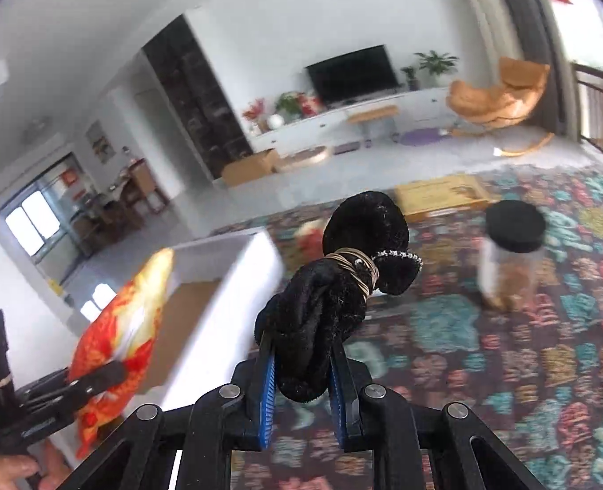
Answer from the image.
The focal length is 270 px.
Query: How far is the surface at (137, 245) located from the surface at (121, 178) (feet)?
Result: Approximately 4.8 ft.
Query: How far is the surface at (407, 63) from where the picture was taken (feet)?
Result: Approximately 7.2 ft.
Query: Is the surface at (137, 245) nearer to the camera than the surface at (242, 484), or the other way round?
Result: The surface at (242, 484).
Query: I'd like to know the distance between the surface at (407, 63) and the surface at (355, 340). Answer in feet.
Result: Approximately 9.5 ft.
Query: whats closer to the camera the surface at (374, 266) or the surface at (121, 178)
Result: The surface at (374, 266).
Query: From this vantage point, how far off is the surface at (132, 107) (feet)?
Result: Approximately 10.5 ft.
